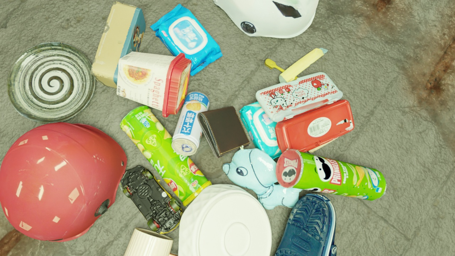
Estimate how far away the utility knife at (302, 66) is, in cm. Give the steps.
Edge pixels: (280, 82), (322, 48)
Real size across the view ~ 12.4 cm
Size in the image = sqrt((322 - 280)**2 + (82 - 48)**2) = 54 px
Focal length ~ 330 px
Distance from the camera = focal length * real size / size in the image = 330 * 12.4 / 54 = 75.8 cm
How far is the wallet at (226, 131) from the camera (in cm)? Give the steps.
Edge pixels: (213, 109), (232, 151)
Real size across the view ~ 9.5 cm
Size in the image = sqrt((232 - 213)**2 + (151 - 109)**2) = 46 px
Distance from the camera = focal length * real size / size in the image = 330 * 9.5 / 46 = 68.2 cm
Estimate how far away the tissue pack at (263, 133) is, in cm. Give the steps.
Edge pixels: (249, 104), (277, 157)
Real size across the view ~ 13.0 cm
Size in the image = sqrt((277 - 249)**2 + (157 - 104)**2) = 60 px
Distance from the camera = focal length * real size / size in the image = 330 * 13.0 / 60 = 71.5 cm
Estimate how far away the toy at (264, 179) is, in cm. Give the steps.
Edge pixels: (236, 151), (291, 207)
Real size across the view ~ 16.1 cm
Size in the image = sqrt((291 - 236)**2 + (207 - 151)**2) = 78 px
Distance from the camera = focal length * real size / size in the image = 330 * 16.1 / 78 = 68.1 cm
